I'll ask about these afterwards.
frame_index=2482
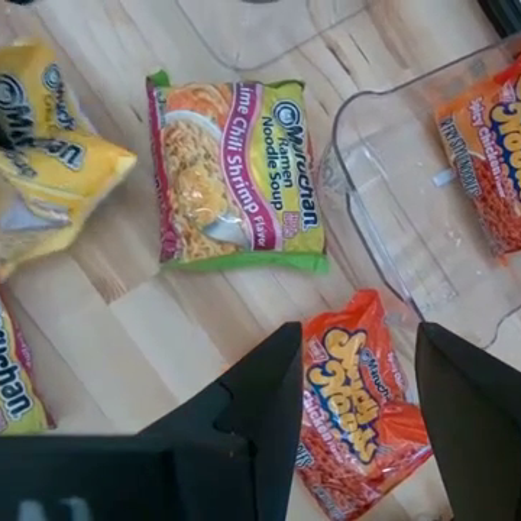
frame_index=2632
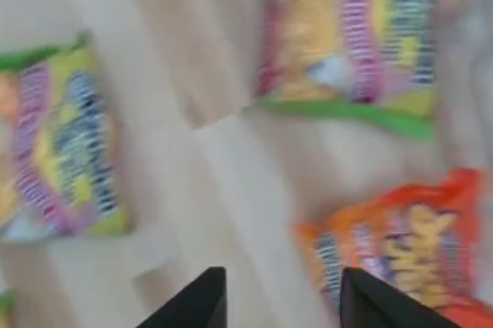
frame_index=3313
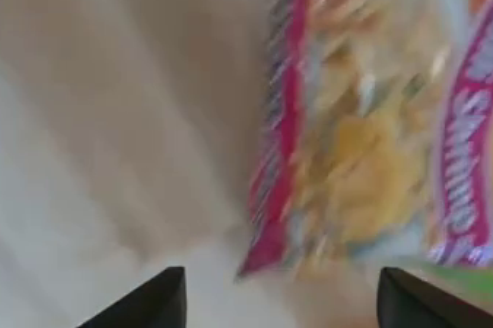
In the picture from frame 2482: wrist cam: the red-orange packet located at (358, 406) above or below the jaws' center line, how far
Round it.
Down: 6 inches
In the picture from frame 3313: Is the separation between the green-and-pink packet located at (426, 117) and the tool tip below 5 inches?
Yes
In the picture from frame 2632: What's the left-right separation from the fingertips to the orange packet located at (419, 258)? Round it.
Right: 4 inches
